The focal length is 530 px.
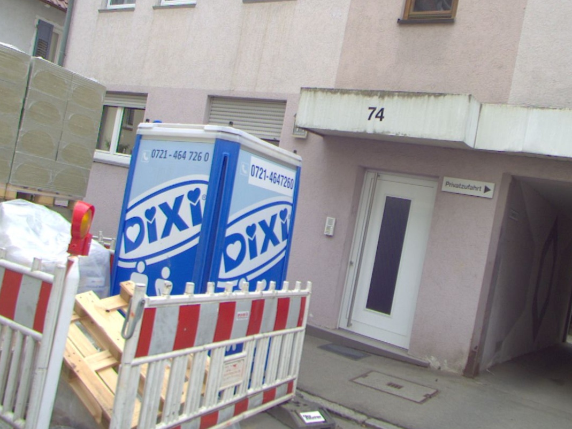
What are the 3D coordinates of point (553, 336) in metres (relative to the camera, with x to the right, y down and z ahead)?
(6.00, 2.64, 11.43)

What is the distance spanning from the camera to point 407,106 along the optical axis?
19.4 feet

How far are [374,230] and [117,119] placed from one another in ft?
19.1

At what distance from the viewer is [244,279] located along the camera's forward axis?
14.8 ft

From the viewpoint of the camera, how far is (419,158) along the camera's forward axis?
21.4 feet

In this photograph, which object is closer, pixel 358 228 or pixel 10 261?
pixel 10 261

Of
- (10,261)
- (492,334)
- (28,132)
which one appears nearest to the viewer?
(10,261)

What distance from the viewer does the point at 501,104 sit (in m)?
6.03

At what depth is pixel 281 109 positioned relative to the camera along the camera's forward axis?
7.99m

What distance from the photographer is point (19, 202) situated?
17.5ft

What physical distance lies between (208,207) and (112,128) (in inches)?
284

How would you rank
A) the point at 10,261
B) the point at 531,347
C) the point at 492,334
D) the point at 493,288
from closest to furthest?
the point at 10,261 < the point at 493,288 < the point at 492,334 < the point at 531,347

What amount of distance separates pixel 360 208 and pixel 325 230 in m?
0.58

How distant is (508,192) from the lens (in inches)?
233

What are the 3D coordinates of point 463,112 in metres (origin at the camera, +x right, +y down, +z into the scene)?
(1.92, -1.05, 5.56)

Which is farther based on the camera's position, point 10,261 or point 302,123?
point 302,123

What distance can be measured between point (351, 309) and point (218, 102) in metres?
3.95

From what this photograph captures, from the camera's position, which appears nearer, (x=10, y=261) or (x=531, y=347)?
(x=10, y=261)

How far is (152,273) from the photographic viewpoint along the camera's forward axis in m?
4.49

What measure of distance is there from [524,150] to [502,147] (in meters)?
0.27

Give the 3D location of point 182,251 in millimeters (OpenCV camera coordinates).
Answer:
(-827, 285, 4357)

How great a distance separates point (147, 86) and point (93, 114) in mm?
4075

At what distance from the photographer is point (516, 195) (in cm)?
659
